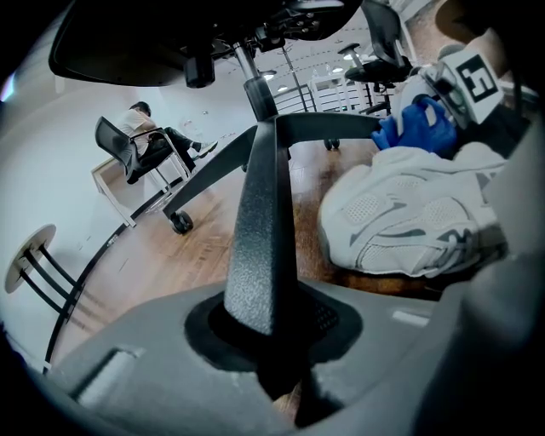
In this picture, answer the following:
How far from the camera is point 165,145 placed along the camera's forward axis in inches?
36.43

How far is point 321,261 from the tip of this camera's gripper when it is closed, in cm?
6.6

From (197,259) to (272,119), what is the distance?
0.950 feet

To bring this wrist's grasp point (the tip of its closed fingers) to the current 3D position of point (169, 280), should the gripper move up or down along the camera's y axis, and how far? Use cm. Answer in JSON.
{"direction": "down", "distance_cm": 8.4}

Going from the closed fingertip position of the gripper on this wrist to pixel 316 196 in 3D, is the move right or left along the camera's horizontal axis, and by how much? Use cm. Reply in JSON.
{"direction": "right", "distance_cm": 8.2}

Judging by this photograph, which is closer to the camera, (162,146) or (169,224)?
(169,224)

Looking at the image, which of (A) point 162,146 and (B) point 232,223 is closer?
(B) point 232,223

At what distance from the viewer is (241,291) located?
0.228 ft

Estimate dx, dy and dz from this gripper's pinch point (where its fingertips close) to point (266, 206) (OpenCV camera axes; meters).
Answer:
(-0.013, -0.059, -0.013)

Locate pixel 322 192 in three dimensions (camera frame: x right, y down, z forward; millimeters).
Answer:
(104, -44, 256)

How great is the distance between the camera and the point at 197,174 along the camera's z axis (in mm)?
227

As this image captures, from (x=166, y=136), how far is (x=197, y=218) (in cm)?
117.8

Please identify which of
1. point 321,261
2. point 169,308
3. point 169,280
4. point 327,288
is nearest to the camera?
point 169,308

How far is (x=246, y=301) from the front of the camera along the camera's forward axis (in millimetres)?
66

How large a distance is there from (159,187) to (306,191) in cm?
274.6

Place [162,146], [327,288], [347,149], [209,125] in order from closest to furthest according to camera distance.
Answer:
[327,288] < [347,149] < [162,146] < [209,125]

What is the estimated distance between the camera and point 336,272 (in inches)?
5.12

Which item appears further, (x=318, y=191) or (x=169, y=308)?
(x=318, y=191)

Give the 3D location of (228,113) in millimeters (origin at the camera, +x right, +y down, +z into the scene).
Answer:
(-1109, -2545, 2677)

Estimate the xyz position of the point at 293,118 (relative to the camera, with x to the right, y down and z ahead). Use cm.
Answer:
(3.3, -15.1, 17.5)

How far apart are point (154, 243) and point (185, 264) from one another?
315 mm

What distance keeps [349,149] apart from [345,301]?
501 mm

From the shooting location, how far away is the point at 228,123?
2729 millimetres

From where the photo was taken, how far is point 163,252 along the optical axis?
0.993 ft

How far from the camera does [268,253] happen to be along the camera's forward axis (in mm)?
79

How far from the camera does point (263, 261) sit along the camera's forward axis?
7.7 centimetres

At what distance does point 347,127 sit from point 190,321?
12.27 inches
